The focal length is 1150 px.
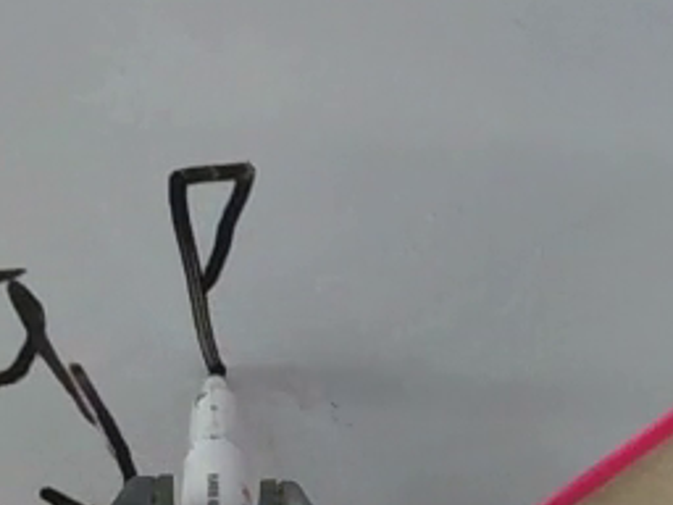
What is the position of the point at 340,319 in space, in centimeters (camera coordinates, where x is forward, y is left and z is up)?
(20.0, 0.0, -1.2)

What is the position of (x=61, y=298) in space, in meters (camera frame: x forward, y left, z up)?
(0.182, 0.045, -0.008)

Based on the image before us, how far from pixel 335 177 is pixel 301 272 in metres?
0.017

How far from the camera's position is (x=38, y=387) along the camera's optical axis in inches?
7.41

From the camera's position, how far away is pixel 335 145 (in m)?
0.186

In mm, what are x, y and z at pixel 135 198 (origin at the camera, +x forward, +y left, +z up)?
(179, 32, 8)

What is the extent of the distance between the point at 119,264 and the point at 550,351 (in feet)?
0.277

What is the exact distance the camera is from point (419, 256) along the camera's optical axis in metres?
0.200

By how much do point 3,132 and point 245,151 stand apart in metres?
0.038

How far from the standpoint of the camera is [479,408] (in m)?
0.217

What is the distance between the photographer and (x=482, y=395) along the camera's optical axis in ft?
0.707

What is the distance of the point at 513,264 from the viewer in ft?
0.682

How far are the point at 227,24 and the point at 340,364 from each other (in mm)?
65

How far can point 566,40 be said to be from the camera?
0.192 m

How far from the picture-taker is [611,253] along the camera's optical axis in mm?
214

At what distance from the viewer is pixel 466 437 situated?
0.218 m

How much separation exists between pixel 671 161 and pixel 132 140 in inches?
3.81
